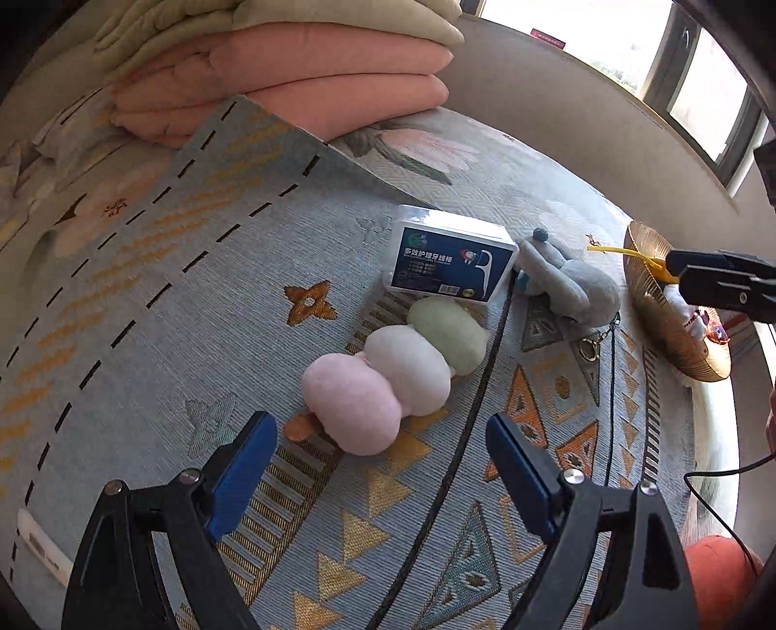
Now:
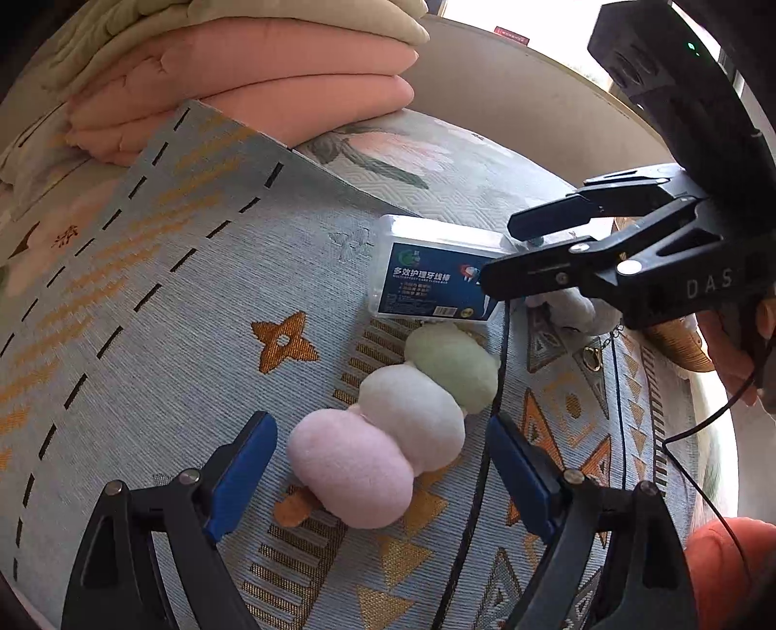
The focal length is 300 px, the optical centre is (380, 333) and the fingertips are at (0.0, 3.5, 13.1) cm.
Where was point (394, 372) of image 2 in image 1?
[395, 330]
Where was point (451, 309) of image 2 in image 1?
[454, 288]
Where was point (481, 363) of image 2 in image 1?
[472, 332]
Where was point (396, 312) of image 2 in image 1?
[406, 287]
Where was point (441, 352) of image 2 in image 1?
[438, 320]
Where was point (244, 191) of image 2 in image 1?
[284, 178]
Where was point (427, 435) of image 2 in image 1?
[417, 384]
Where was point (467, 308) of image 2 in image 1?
[469, 289]
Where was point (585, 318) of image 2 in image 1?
[578, 307]
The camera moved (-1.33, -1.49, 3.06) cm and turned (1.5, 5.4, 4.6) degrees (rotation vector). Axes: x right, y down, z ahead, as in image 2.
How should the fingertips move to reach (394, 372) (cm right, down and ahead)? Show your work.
Match in image 1: (395, 330)
Lens distortion: small
Corrected for the turn = (395, 330) rotated by (-1.5, -5.4, -4.6) degrees = (367, 338)
Shift in y = 338 - 372 = -34 px
Pixels from centre = 338 - 333 = 5 px
Depth = (focal length × move down - pixels from centre × move ahead) / shift = (300 × (-1.49) - 5 × 3.06) / (-34) = (-447 - 15.3) / (-34) = -462.3 / (-34) = 13.6 cm
Right of the camera = (x - centre x) × depth / focal length = (394 - 380) × 13.6 / 300 = 0.6 cm
Down from the camera = (y - centre y) × depth / focal length = (372 - 333) × 13.6 / 300 = 1.8 cm
From the fingertips = (right, down, depth) - fingertips = (0.6, 1.8, 13.6) - (0.0, 3.5, 13.1) = (0.6, -1.7, 0.5) cm
Would closing now pinch that exact spot? maybe
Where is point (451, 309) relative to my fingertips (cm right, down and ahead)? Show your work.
Match in image 1: (454, 288)
Lens distortion: small
Corrected for the turn = (454, 288) rotated by (-1.5, -5.4, -4.6) degrees = (421, 292)
Shift in x = 421 - 451 = -30 px
Pixels from centre = 421 - 380 = 41 px
Depth = (focal length × move right - pixels from centre × move ahead) / shift = (300 × (-1.33) - 41 × 3.06) / (-30) = (-399 - 125.46) / (-30) = -524.46 / (-30) = 17.5 cm
Right of the camera = (x - centre x) × depth / focal length = (451 - 380) × 17.5 / 300 = 4.1 cm
Down from the camera = (y - centre y) × depth / focal length = (309 - 333) × 17.5 / 300 = -1.4 cm
From the fingertips = (right, down, depth) - fingertips = (4.1, -1.4, 17.5) - (0.0, 3.5, 13.1) = (4.1, -4.9, 4.4) cm
Would closing now pinch that exact spot? no
